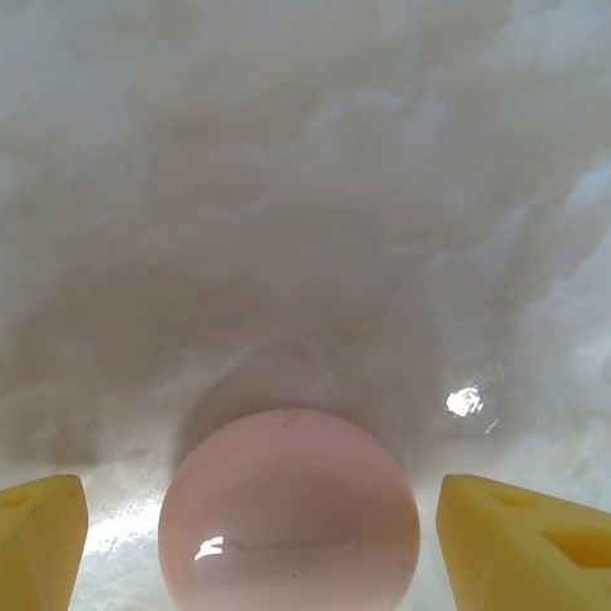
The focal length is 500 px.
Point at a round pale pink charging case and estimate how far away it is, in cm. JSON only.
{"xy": [289, 512], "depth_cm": 8.7}
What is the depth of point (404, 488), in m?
0.093
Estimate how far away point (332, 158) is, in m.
0.092
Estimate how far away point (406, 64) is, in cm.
8.9
